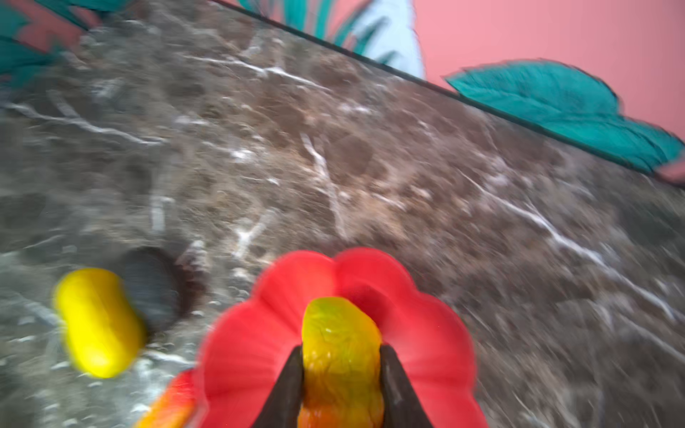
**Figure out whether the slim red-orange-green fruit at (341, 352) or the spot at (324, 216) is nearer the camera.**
Closer: the slim red-orange-green fruit at (341, 352)

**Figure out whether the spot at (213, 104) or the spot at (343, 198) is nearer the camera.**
Closer: the spot at (343, 198)

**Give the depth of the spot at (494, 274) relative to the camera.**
11.4 inches from the camera.

